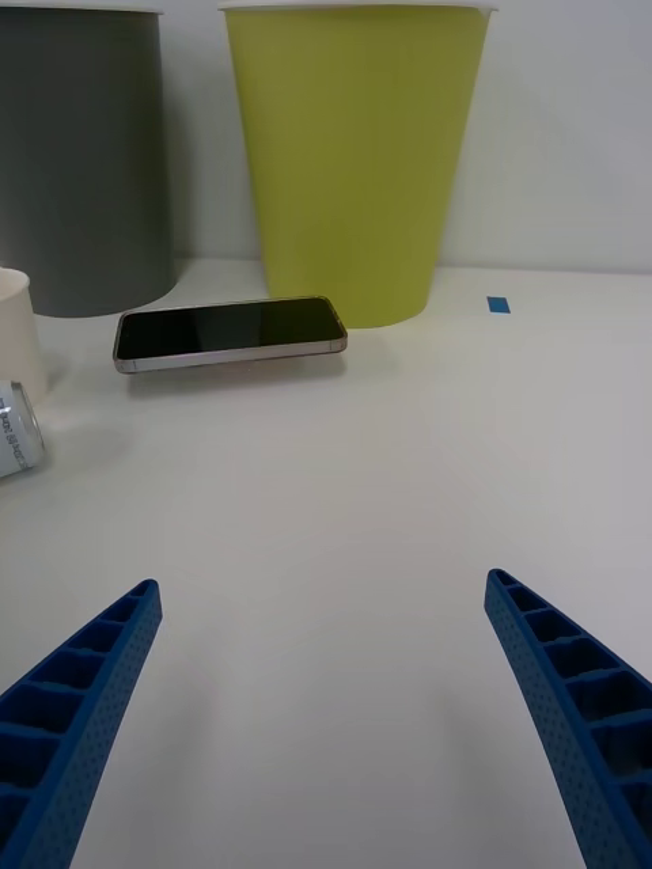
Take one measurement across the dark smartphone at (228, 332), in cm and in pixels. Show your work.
True size ≈ 16.1 cm
Opposite edges: (114, 345), (339, 321)
Size in the image = sqrt((339 - 114)^2 + (345 - 321)^2) = 226 px
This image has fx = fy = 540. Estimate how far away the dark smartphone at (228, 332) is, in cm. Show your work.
Distance = focal length * true size / size in the image = 540 * 16.1 / 226 = 38.5 cm
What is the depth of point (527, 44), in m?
0.47
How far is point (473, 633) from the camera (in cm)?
23.3
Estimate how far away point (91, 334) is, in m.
0.46
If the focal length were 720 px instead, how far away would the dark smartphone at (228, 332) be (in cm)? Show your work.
Distance = focal length * true size / size in the image = 720 * 16.1 / 226 = 51.3 cm
